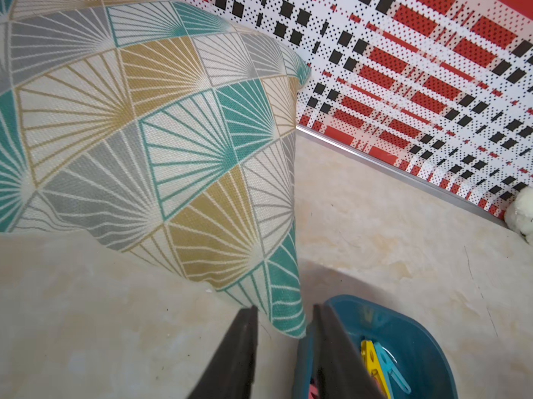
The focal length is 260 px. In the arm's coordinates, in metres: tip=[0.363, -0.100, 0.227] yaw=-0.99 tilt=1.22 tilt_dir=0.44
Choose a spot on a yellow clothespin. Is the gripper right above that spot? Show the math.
Yellow clothespin: pixel (374, 362)
Going straight down, the gripper lands at: (202, 379)
Error right in the picture ≈ 0.196 m
Error up in the picture ≈ 0.020 m
Picture right, in the arm's axes = (cos(yaw), sin(yaw)) = (cos(-0.99), sin(-0.99)) = (0.549, -0.836)
Picture up, in the arm's axes = (-sin(yaw), cos(yaw)) = (0.836, 0.549)
Move = error right × picture right + error up × picture up = 0.196 × (0.549, -0.836) + 0.020 × (0.836, 0.549) = (0.124, -0.153) m
New position = tip + move = (0.363, -0.100) + (0.124, -0.153) = (0.487, -0.253) m
Distance to move = √(0.124² + (-0.153)²) = 0.197 m
Lined up (within 0.02 m)? 0.197 ≥ 0.02, so no
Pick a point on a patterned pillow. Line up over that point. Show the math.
Patterned pillow: pixel (106, 108)
Going straight down, the gripper lands at: (202, 379)
Error right in the picture ≈ -0.120 m
Error up in the picture ≈ 0.135 m
Picture right, in the arm's axes = (cos(yaw), sin(yaw)) = (cos(-0.99), sin(-0.99)) = (0.549, -0.836)
Picture up, in the arm's axes = (-sin(yaw), cos(yaw)) = (0.836, 0.549)
Move = error right × picture right + error up × picture up = -0.120 × (0.549, -0.836) + 0.135 × (0.836, 0.549) = (0.047, 0.174) m
New position = tip + move = (0.363, -0.100) + (0.047, 0.174) = (0.410, 0.074) m
Distance to move = √(0.047² + 0.174²) = 0.180 m
Lined up before moving (within 0.02 m)? 0.180 ≥ 0.02, so no
